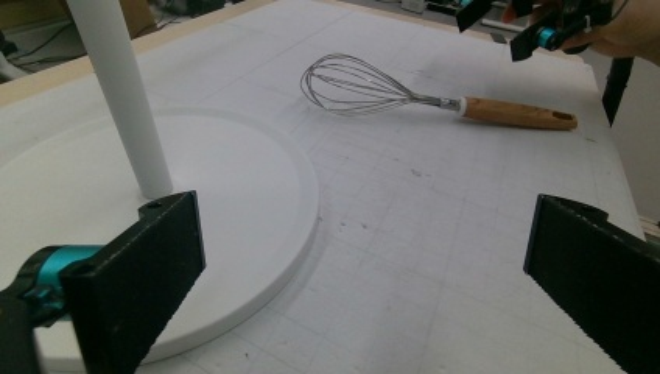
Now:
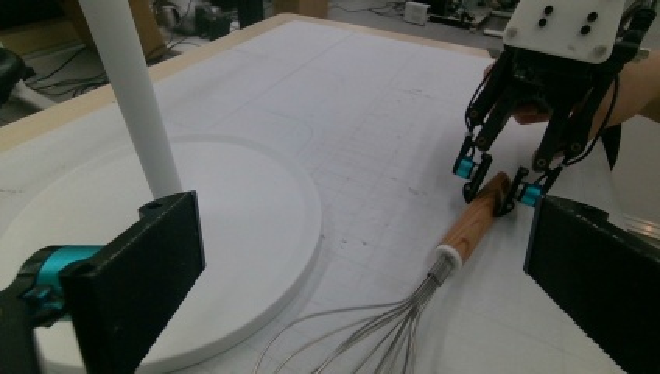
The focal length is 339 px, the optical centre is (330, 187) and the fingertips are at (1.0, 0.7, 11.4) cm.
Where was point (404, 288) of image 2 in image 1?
[407, 274]
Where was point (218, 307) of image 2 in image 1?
[205, 292]
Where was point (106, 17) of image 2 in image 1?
out of view
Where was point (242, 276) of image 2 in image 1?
[231, 259]
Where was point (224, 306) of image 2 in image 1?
[212, 291]
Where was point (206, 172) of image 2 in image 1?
[193, 147]
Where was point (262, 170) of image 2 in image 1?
[255, 147]
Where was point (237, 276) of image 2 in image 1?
[226, 259]
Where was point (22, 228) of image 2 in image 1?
out of view
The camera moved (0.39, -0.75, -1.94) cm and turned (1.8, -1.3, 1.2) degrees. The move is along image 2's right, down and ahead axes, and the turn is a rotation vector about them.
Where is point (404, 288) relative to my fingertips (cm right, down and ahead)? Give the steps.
In image 1: (407, 274)
Lens distortion: small
With the camera's turn undone = (407, 274) rotated by (-1.8, 1.3, -1.2) degrees = (418, 284)
Shift in x = 418 - 404 = 14 px
Pixels from centre = 418 - 330 = 88 px
Depth = (focal length * move right - pixels from centre * move ahead) / shift = (339 * 0.39 - 88 * (-1.94)) / 14 = (132.21 - (-170.72)) / 14 = 302.93 / 14 = 21.6 cm
Right of the camera = (x - centre x) * depth / focal length = (404 - 330) * 21.6 / 339 = 4.7 cm
Down from the camera = (y - centre y) * depth / focal length = (288 - 187) * 21.6 / 339 = 6.4 cm
From the fingertips = (right, down, depth) - fingertips = (4.7, 6.4, 21.6) - (1.0, 0.7, 11.4) = (3.7, 5.7, 10.2) cm
Would closing now pinch that exact spot? no
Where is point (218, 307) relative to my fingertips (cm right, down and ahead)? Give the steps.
In image 1: (205, 292)
Lens distortion: small
With the camera's turn undone = (205, 292) rotated by (-1.8, 1.3, -1.2) degrees = (215, 305)
Shift in x = 215 - 218 = -3 px, too small to triangulate
Estimated depth ≈ 18.4 cm
Right of the camera = (x - centre x) * depth / focal length = (218 - 330) * 18.4 / 339 = -6.1 cm
Down from the camera = (y - centre y) * depth / focal length = (307 - 187) * 18.4 / 339 = 6.5 cm
From the fingertips = (right, down, depth) - fingertips = (-6.1, 6.5, 18.4) - (1.0, 0.7, 11.4) = (-7.1, 5.8, 7.0) cm
Would closing now pinch that exact spot? no
